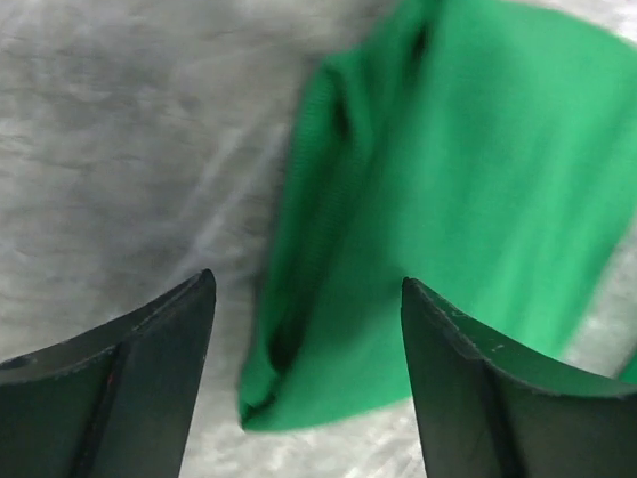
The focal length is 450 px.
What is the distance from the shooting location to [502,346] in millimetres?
89

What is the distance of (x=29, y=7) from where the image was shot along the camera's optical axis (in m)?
0.098

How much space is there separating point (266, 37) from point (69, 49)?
51 millimetres

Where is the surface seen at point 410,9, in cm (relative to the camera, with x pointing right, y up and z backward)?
(2.9, 7.1, -13.7)

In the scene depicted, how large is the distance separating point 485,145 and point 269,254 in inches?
3.34

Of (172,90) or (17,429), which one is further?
(172,90)

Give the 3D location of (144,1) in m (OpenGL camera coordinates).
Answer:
(-0.043, 0.058, -0.109)

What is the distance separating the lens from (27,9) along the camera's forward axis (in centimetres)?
9.8

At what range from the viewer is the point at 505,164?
157mm

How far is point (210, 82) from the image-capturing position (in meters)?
0.126

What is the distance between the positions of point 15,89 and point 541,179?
0.579ft

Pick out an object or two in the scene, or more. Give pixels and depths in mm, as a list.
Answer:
- cloth (475, 207): 157 mm

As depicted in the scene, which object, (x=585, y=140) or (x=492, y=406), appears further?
(x=585, y=140)

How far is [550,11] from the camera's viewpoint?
170 millimetres

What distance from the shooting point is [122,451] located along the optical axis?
85mm

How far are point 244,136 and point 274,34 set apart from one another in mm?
31

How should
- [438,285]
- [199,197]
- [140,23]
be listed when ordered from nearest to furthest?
[140,23] → [199,197] → [438,285]

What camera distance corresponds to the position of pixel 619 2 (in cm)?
19.8
